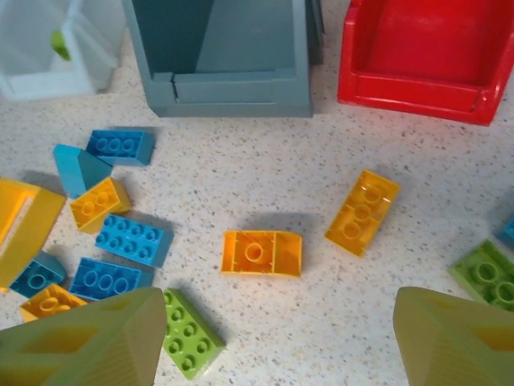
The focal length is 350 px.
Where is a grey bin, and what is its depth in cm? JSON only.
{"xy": [227, 28], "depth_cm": 39.6}
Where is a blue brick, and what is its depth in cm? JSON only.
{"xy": [141, 243], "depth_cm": 30.4}
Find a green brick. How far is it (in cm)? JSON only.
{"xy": [484, 273], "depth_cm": 23.2}
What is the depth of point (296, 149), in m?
0.32
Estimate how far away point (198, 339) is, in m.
0.26
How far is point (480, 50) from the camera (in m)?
0.31
